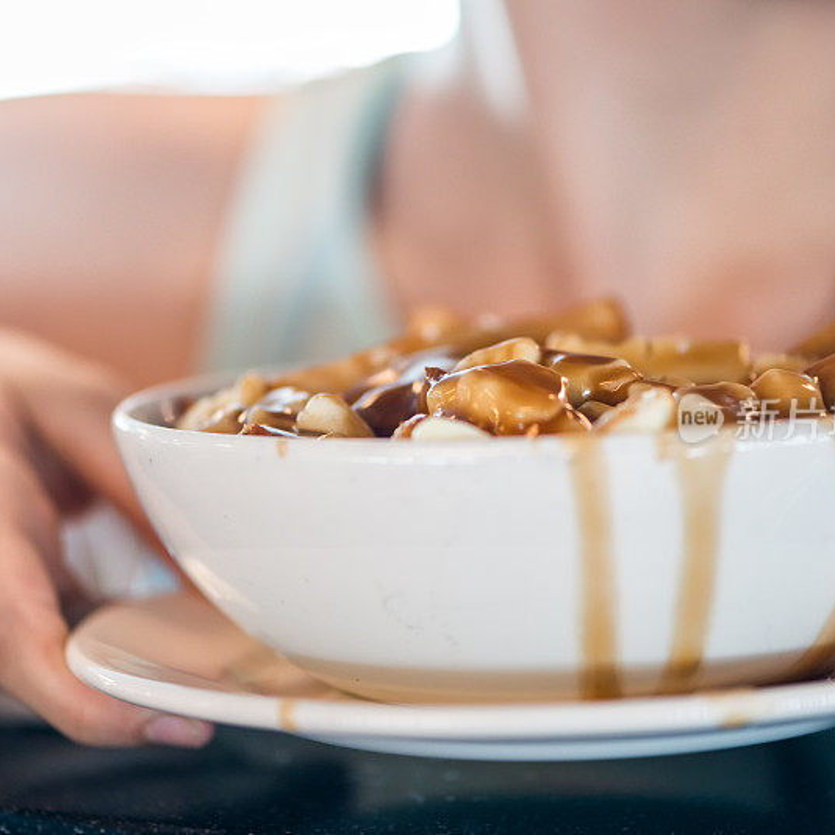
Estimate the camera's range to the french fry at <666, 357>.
30.6 cm or so.

